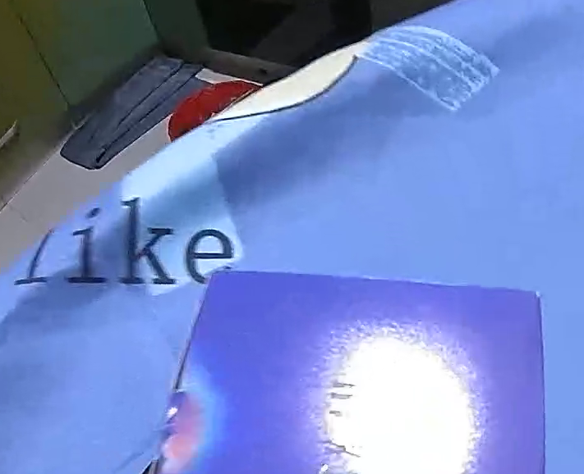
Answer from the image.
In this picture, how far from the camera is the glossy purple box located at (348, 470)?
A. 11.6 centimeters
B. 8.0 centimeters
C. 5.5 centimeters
B
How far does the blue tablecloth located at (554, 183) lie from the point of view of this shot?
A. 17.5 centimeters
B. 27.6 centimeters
A
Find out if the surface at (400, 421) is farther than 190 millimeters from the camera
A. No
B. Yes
A
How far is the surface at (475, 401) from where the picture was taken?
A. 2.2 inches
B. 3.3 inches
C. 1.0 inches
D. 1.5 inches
B
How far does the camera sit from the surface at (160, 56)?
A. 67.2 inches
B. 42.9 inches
A
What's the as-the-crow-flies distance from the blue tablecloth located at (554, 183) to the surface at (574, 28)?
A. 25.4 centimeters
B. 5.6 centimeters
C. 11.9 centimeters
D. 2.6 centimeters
C
